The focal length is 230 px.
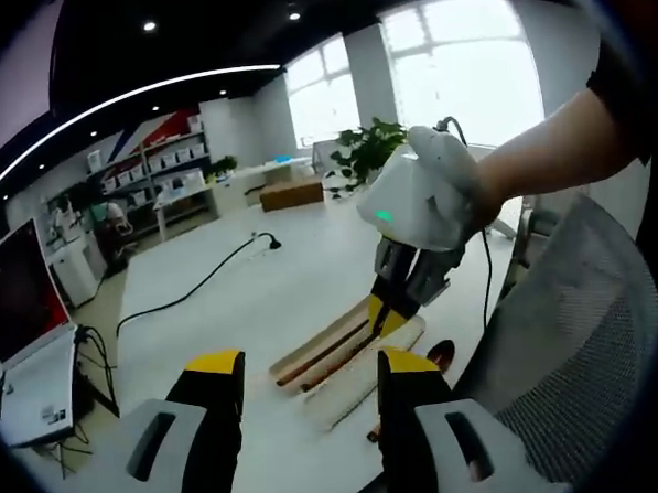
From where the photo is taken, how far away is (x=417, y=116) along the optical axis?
262.7 centimetres

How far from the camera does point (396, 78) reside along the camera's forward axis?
2543 mm

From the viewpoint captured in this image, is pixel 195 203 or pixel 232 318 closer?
pixel 232 318

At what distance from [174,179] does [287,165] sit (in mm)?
3303

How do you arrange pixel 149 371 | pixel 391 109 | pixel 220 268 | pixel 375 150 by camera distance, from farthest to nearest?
pixel 391 109, pixel 375 150, pixel 220 268, pixel 149 371

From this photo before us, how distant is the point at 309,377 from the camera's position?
29.6cm

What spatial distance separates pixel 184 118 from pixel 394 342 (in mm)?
6487

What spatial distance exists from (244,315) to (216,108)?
6353 mm

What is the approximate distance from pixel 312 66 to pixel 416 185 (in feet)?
16.27

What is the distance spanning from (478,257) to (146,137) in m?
6.48

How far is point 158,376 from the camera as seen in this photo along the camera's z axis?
289 mm

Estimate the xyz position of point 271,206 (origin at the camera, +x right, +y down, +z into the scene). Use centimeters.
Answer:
(-27.6, -19.1, 109.1)

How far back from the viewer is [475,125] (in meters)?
2.07

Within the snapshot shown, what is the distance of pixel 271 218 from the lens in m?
0.97

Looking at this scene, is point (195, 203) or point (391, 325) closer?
point (391, 325)

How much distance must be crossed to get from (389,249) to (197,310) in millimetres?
457

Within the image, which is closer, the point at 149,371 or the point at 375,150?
the point at 149,371

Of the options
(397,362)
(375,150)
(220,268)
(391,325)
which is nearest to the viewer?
(397,362)

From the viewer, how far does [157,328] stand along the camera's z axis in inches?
16.20

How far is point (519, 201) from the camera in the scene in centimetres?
81.0

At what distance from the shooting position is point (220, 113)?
4909mm

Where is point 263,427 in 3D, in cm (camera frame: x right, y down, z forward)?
(-8.2, 23.6, 22.8)

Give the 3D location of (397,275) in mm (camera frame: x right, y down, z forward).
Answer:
(69, 29, 229)
